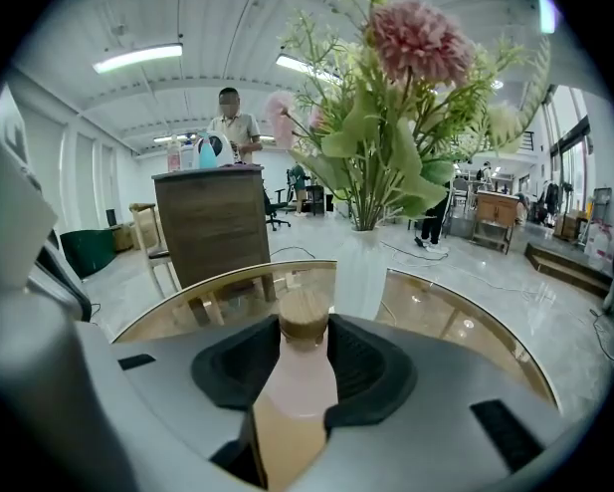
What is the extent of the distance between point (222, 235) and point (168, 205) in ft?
0.848

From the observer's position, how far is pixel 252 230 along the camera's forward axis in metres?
0.690

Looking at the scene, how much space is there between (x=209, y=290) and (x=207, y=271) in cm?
41.4

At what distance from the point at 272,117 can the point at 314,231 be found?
221.4cm

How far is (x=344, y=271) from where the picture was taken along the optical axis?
0.165 meters

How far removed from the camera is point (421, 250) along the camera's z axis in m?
1.404

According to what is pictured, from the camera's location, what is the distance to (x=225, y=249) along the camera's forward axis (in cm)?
64.2

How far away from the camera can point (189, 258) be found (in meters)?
0.562

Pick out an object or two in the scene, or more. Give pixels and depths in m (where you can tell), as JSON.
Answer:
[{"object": "round wooden lid", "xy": [304, 317]}, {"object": "person", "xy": [229, 118]}, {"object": "small container", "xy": [300, 378]}, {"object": "white vase", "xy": [359, 274], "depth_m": 0.154}, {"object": "wooden cabinet", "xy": [214, 231], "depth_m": 0.594}]

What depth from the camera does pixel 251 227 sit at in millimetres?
683

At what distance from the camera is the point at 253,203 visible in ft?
2.145

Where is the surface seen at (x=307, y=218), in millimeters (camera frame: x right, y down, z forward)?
(0, -635, 3442)

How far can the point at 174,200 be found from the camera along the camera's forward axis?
0.465 metres

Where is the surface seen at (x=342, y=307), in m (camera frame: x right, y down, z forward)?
(0.043, 0.074, 0.172)

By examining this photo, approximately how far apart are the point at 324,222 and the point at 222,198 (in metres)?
2.477

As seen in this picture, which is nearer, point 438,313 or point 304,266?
point 438,313

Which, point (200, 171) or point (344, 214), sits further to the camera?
point (344, 214)
